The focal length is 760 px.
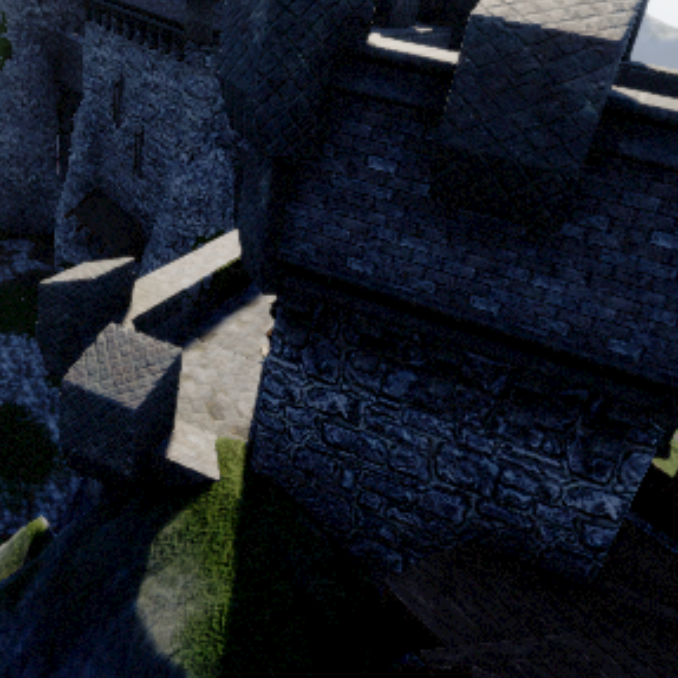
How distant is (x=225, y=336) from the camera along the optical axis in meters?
16.4

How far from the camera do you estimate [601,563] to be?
9.95 m

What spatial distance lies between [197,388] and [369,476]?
16.4 feet

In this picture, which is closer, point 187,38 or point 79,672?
point 79,672

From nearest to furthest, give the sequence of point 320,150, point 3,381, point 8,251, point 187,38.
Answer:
point 320,150
point 187,38
point 3,381
point 8,251

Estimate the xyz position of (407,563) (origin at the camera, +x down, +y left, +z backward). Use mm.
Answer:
(3194, -942, -10874)

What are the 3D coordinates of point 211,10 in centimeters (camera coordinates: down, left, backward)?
(-1044, 411, -2380)

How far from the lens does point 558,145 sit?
23.6 ft

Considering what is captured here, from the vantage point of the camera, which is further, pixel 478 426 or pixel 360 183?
pixel 478 426

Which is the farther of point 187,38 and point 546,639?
point 187,38

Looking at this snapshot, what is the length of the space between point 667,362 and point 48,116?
40.8 metres

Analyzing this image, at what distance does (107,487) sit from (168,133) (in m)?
18.2

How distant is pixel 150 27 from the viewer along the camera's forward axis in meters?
26.4

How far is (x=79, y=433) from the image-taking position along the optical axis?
11213mm

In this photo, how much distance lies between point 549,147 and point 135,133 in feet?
81.0

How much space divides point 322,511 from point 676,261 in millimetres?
5897

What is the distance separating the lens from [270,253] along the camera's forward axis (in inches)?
362

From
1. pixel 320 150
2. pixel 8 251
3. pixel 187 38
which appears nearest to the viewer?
pixel 320 150

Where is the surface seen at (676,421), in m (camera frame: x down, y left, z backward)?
(0.87, -3.53, -8.28)

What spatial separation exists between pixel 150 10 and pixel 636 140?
2272cm

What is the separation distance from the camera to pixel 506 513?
394 inches

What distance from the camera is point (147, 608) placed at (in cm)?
1008

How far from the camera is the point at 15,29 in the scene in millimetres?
38938
